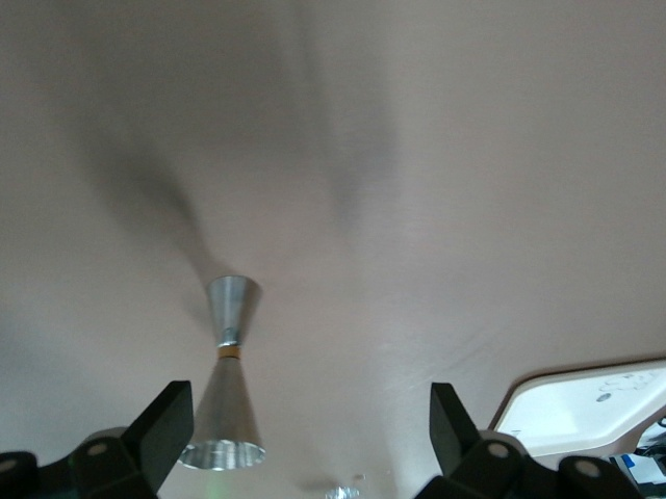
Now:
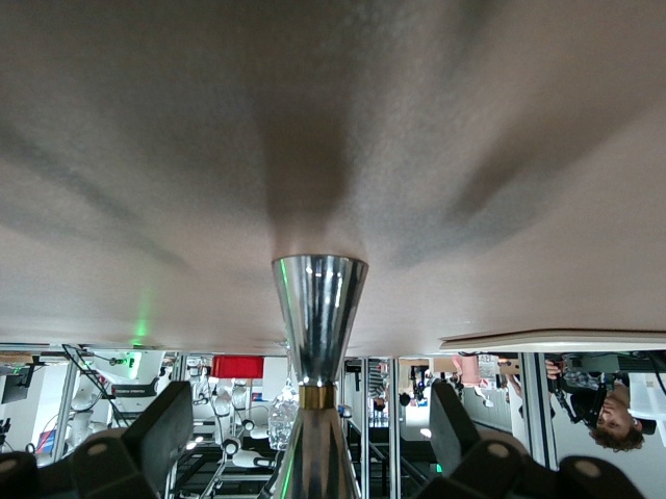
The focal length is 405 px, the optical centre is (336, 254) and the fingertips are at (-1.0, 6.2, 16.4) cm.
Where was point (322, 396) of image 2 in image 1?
[229, 350]
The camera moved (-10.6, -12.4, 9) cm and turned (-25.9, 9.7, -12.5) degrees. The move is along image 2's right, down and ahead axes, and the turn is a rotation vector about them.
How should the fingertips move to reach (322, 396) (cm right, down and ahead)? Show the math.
In image 1: (229, 350)
Lens distortion: small
With the camera's turn undone = (229, 350) rotated by (25.9, -9.7, 12.5) degrees = (150, 129)
Parallax in y = 129 - 396 = -267 px
Pixels from centre = 129 - 254 = -125 px
Depth = (focal length * move down - pixels from centre * move ahead) / parallax = (405 * (-12.4) - (-125) * 9) / (-267) = (-5022 - (-1125)) / (-267) = -3897 / (-267) = 14.6 cm
Right of the camera = (x - centre x) * depth / focal length = (322 - 336) * 14.6 / 405 = -0.5 cm
Down from the camera = (y - centre y) * depth / focal length = (396 - 254) * 14.6 / 405 = 5.1 cm
From the fingertips = (right, down, depth) - fingertips = (-0.5, 5.1, 14.6) - (-1.0, 6.2, 16.4) = (0.5, -1.1, -1.8) cm
If I closed now, would that point be between the fingertips? maybe
